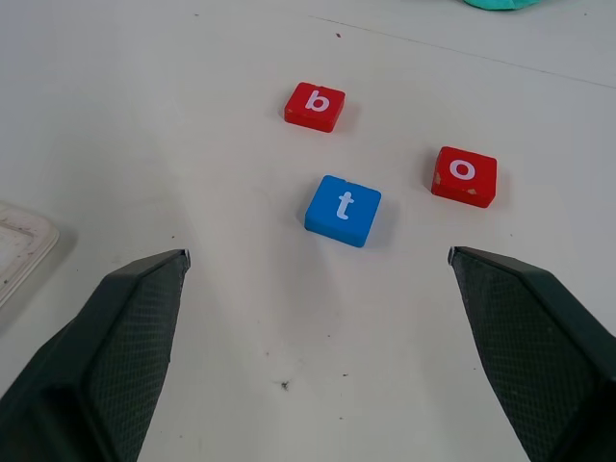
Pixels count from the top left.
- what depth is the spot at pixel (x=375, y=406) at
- Looks like 5.7 in.
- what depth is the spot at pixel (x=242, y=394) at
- Looks like 5.9 in.
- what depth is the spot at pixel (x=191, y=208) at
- Looks like 7.9 in.
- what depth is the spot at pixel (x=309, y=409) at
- Looks like 5.7 in.
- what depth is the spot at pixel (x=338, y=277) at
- Looks like 7.1 in.
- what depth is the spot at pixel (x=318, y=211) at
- Looks like 7.1 in.
